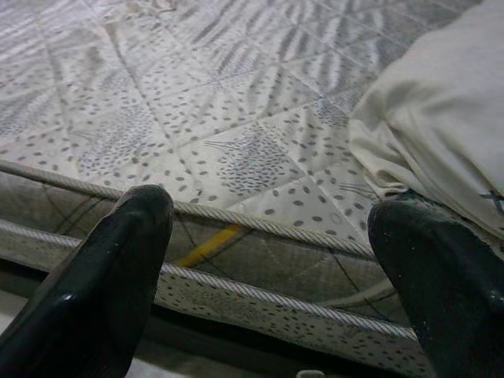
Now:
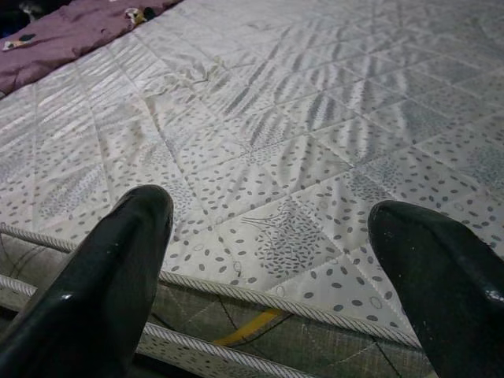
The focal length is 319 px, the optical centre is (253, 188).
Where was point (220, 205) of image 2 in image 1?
[182, 130]
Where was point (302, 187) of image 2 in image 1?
[269, 114]
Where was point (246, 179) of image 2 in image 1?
[211, 106]
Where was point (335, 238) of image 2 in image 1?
[299, 160]
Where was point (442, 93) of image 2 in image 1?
[418, 32]
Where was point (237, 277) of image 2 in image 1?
[197, 195]
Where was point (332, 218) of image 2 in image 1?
[298, 143]
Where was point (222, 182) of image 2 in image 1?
[186, 107]
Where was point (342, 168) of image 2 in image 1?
[312, 98]
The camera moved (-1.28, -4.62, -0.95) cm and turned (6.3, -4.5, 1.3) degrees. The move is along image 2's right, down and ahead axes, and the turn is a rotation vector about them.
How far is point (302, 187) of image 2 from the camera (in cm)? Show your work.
In image 1: (269, 114)
Lens distortion: small
Corrected for the turn = (269, 114) rotated by (-6.3, 4.5, -1.3) degrees = (292, 149)
Shift in y = 149 - 187 = -38 px
Pixels from centre = 149 - 188 = -39 px
Depth = (focal length × move down - pixels from centre × move ahead) / shift = (319 × (-4.62) - (-39) × (-0.95)) / (-38) = (-1473.78 - 37.05) / (-38) = -1510.83 / (-38) = 39.8 cm
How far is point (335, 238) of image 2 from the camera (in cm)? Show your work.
In image 1: (299, 160)
Lens distortion: small
Corrected for the turn = (299, 160) rotated by (-6.3, 4.5, -1.3) degrees = (324, 194)
Shift in y = 194 - 238 = -44 px
Pixels from centre = 194 - 188 = 6 px
Depth = (focal length × move down - pixels from centre × move ahead) / shift = (319 × (-4.62) - 6 × (-0.95)) / (-44) = (-1473.78 - (-5.7)) / (-44) = -1468.08 / (-44) = 33.4 cm
